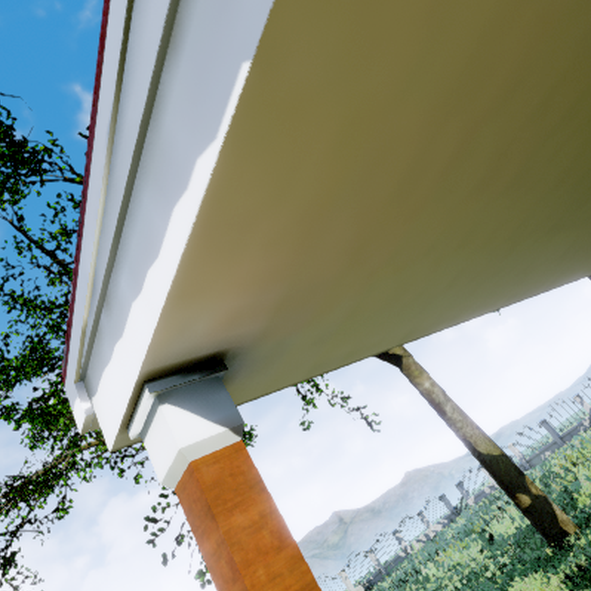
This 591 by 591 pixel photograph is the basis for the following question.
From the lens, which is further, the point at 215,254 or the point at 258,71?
the point at 215,254

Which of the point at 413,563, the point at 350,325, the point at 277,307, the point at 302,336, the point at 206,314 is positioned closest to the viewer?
the point at 206,314

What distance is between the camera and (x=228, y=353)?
45.6 inches

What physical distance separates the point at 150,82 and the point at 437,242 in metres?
0.92

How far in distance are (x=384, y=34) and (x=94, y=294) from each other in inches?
33.1

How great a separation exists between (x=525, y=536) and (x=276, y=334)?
18066 mm

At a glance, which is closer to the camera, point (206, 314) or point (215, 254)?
point (215, 254)

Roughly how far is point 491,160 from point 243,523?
981 millimetres

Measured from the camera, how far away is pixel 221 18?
0.60 metres

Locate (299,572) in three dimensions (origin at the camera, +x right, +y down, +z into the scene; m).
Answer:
(0.00, 0.51, 0.95)

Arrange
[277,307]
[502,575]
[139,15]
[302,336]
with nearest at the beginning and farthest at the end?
[139,15], [277,307], [302,336], [502,575]

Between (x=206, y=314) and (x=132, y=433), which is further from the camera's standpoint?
(x=132, y=433)

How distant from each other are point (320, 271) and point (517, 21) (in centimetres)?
61

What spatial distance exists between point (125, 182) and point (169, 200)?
159 millimetres

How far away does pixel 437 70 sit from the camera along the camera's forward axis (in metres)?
0.78

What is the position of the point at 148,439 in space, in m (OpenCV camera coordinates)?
(-0.34, 0.32, 1.10)

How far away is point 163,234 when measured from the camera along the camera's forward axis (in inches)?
32.1

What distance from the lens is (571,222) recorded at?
79.7 inches

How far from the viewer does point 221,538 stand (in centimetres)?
94

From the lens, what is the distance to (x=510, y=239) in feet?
5.67

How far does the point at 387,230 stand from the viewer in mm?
1133

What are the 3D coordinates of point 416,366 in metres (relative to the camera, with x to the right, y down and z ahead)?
(3.70, 2.12, 15.31)

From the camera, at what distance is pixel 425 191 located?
1.09m
